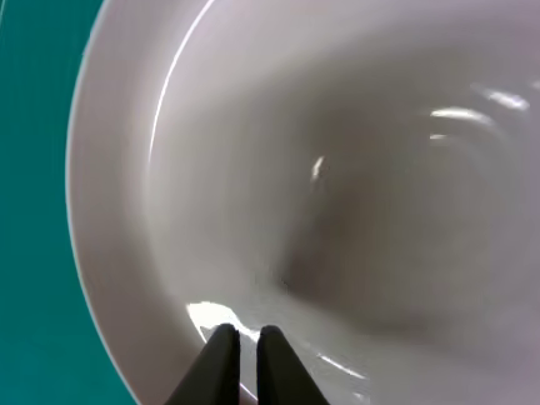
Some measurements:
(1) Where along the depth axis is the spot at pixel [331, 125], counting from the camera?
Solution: The depth is 11.0 cm.
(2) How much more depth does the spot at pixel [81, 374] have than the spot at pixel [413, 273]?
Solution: Approximately 3.5 cm.
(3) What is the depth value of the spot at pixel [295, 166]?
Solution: Looks like 11.3 cm.
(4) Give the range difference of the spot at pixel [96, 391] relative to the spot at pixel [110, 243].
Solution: The spot at pixel [96, 391] is 2.6 cm farther back.
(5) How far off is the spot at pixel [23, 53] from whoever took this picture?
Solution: It's roughly 13.2 cm from the lens.
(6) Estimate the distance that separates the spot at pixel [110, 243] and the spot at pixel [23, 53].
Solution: approx 7.5 cm
